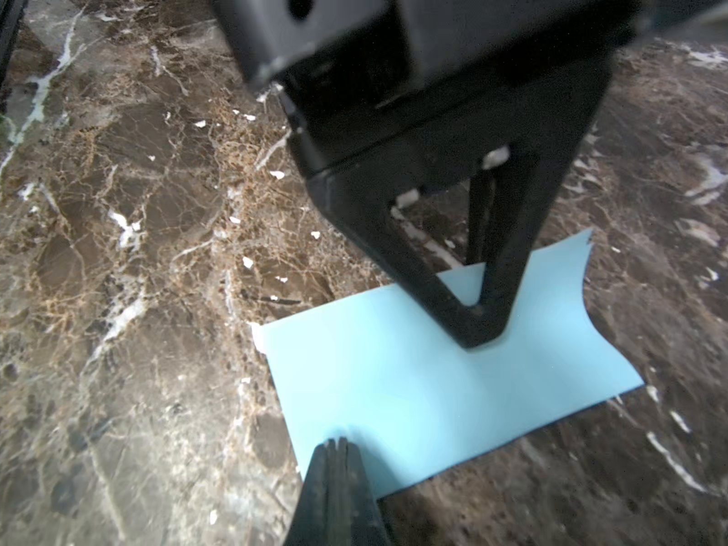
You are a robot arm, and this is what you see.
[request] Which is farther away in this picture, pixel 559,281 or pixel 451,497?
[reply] Pixel 559,281 is the farther one.
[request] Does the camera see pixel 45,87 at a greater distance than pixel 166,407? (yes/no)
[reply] yes
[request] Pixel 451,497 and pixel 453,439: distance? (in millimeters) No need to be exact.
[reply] About 16 mm, straight-line.
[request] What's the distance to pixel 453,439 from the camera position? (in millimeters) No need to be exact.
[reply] That's 104 mm.
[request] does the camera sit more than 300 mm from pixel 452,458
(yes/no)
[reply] no
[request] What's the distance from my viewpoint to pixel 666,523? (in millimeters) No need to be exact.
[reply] Maybe 98 mm.
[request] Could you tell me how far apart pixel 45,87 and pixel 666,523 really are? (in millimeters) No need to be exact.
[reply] That's roughly 388 mm.
